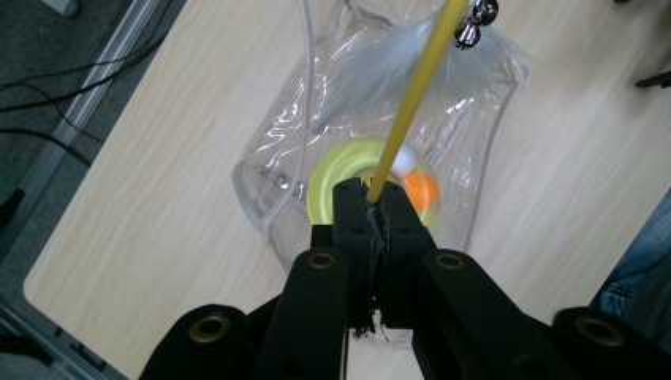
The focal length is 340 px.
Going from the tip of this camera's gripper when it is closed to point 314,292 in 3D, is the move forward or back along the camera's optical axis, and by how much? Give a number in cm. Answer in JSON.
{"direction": "back", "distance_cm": 4.9}

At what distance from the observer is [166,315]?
1.446ft

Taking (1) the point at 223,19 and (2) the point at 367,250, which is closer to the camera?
(2) the point at 367,250

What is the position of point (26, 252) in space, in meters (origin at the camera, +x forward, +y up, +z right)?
(1.183, -0.216, -1.075)

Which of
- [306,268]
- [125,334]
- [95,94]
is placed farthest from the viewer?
[95,94]

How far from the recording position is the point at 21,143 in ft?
3.88

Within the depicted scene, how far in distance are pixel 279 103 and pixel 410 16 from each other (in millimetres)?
188

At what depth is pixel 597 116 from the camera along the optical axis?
1.263ft

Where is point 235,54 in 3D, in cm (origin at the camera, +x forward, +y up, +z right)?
(43.1, 17.1, -12.7)

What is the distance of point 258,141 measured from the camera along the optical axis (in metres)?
0.43

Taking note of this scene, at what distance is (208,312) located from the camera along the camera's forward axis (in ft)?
0.20

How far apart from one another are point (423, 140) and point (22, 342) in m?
1.48

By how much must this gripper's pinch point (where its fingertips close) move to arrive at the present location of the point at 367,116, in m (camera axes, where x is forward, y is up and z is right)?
(0.301, 0.096, 0.029)

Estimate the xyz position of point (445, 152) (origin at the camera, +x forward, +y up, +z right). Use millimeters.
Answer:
(402, 44, 128)

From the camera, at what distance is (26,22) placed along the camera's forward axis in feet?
3.88

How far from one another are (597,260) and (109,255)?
597 millimetres

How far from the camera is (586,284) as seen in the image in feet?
1.26

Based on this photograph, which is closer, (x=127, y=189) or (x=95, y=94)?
(x=127, y=189)

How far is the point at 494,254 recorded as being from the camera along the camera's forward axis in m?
0.40

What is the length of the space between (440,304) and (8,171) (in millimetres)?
1617

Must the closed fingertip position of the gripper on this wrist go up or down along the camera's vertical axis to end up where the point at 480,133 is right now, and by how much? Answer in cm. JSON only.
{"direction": "up", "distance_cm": 7.3}

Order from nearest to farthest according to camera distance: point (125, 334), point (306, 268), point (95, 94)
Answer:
1. point (306, 268)
2. point (125, 334)
3. point (95, 94)

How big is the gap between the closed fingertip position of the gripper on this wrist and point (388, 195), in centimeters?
1.2

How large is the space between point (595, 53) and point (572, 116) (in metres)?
0.08

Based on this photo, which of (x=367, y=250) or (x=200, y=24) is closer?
(x=367, y=250)

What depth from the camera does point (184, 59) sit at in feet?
1.44

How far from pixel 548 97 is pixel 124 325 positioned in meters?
0.60
